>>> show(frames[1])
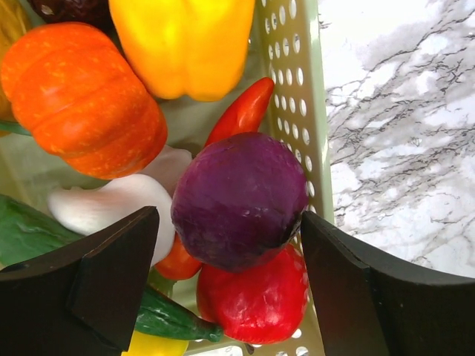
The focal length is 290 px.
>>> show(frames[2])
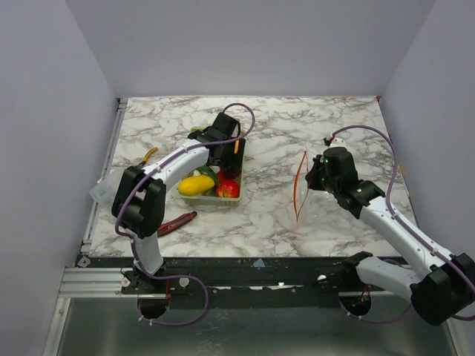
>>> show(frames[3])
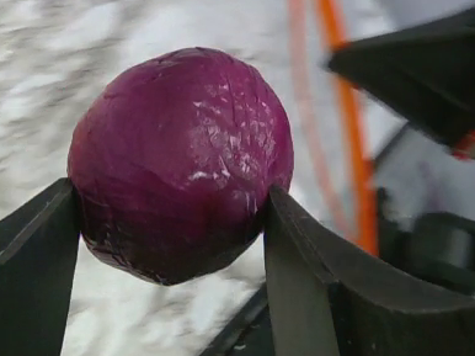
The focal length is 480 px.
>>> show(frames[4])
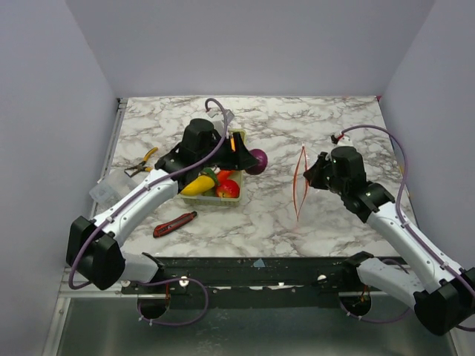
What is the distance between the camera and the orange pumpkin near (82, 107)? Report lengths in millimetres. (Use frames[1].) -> 123 mm.
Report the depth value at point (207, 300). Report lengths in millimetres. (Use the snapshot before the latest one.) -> 446 mm.
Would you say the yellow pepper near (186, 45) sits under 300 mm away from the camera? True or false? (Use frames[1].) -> True.
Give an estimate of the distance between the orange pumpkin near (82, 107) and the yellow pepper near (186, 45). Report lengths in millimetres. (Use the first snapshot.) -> 54 mm.
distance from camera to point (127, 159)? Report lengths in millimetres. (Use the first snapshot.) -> 145 mm.
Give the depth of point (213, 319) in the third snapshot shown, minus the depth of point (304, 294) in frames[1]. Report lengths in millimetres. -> 264 mm.
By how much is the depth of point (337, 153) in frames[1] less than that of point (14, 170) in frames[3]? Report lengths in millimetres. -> 98 mm.
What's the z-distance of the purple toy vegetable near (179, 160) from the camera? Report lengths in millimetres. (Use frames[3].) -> 124 mm.
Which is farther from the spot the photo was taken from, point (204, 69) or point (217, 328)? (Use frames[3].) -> Point (217, 328).
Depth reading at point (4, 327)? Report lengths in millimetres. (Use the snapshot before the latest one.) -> 84 mm.
